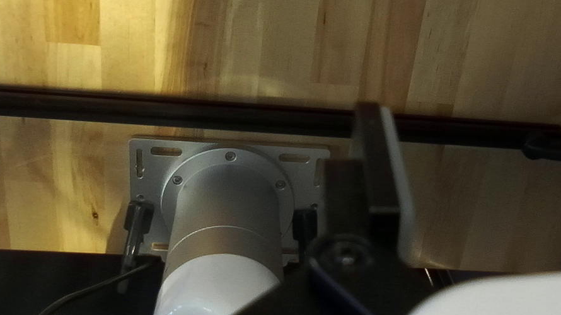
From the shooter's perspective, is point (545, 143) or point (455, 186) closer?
point (545, 143)

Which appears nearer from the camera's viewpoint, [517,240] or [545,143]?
[545,143]

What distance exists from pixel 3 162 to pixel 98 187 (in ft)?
0.289

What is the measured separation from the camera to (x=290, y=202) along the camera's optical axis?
2.113ft

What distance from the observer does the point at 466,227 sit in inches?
26.73

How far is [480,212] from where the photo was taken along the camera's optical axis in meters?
0.671

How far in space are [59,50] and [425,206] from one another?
0.375 metres

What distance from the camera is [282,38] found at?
1.902 ft

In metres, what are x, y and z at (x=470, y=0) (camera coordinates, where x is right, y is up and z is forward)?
(0.165, 0.137, 0.572)

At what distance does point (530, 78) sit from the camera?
60.9 centimetres

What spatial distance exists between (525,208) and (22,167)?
0.491 m

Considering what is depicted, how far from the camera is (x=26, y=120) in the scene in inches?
23.64

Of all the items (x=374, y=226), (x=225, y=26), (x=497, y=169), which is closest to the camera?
(x=374, y=226)

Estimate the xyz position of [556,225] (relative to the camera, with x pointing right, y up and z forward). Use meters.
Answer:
(0.285, -0.070, 0.685)

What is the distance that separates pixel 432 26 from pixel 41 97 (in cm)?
34.8

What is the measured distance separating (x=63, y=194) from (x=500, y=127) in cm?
41.7

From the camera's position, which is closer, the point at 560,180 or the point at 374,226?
the point at 374,226

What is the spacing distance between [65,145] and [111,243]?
0.113m

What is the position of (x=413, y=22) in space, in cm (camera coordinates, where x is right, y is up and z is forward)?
(11.7, 11.8, 57.9)

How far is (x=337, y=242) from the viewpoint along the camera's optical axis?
10.5 cm

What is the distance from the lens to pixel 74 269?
1.024 meters

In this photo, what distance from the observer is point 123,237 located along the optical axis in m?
0.663

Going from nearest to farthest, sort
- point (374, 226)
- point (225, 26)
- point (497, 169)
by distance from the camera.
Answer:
point (374, 226)
point (225, 26)
point (497, 169)
